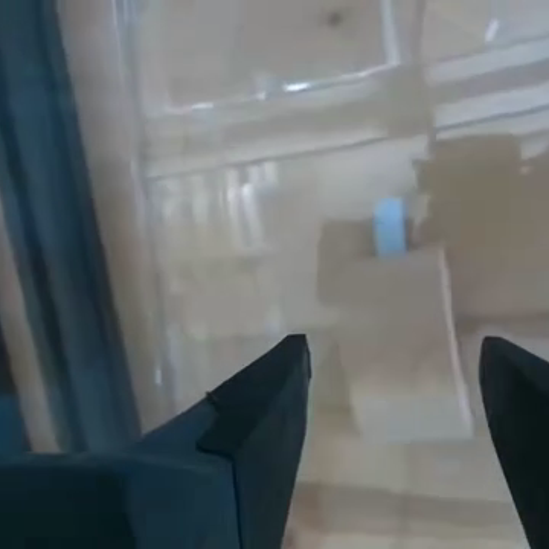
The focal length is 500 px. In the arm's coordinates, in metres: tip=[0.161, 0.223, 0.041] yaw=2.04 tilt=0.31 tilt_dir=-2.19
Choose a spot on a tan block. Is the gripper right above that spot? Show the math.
Tan block: pixel (406, 339)
Where the gripper would land: (401, 327)
Error right in the image ≈ 0.003 m
Error up in the image ≈ -0.004 m
Image right, in the arm's axes = (cos(yaw), sin(yaw)) = (cos(2.04), sin(2.04)) = (-0.452, 0.892)
Image up, in the arm's axes = (-sin(yaw), cos(yaw)) = (-0.892, -0.452)
Move = error right × image right + error up × image up = 0.003 × (-0.452, 0.892) + (-0.004) × (-0.892, -0.452) = (0.002, 0.004) m
New position = tip + move = (0.161, 0.223) + (0.002, 0.004) = (0.163, 0.227) m
Distance to move = √(0.002² + 0.004²) = 0.004 m
Lined up (within 0.02 m)? 0.004 < 0.02, so yes
